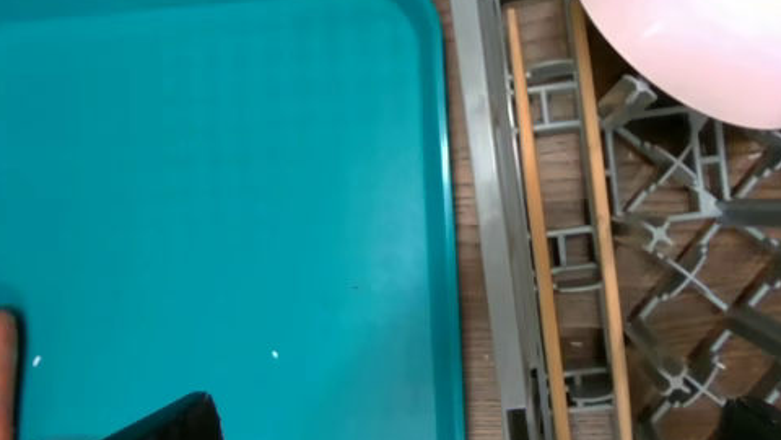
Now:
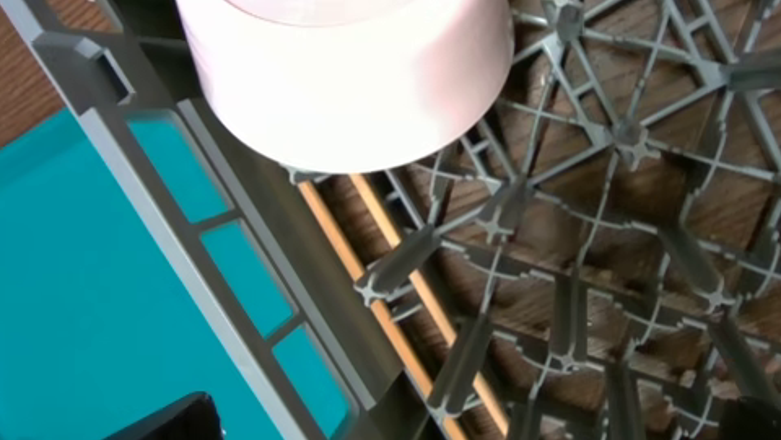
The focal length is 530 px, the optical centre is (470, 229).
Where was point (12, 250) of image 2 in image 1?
[126, 75]
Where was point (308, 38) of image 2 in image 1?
out of view
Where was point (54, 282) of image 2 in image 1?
[157, 127]
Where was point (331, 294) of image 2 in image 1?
[522, 240]
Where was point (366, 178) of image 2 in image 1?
[598, 145]
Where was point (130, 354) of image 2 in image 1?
[206, 234]
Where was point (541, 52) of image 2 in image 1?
out of view
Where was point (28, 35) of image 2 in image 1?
out of view
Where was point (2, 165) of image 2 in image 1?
out of view
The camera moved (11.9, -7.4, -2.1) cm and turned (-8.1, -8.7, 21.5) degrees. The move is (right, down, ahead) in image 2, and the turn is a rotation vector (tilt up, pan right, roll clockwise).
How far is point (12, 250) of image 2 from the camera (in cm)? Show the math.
Match in image 1: (126, 75)
Lens distortion: small
Without the rotation = (126, 75) rotated by (8.1, 8.7, -21.5) degrees = (178, 127)
Parallax in x = 178 - 12 = 166 px
Pixels from centre = 178 - 470 = -292 px
Depth = (focal length * move right - pixels from centre * move ahead) / parallax = (530 * 11.9 - (-292) * (-2.1)) / 166 = (6307 - 613.2) / 166 = 5693.8 / 166 = 34.3 cm
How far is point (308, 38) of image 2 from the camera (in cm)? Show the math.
Match in image 1: out of view, so can't triangulate
Estimated depth ≈ 14.2 cm
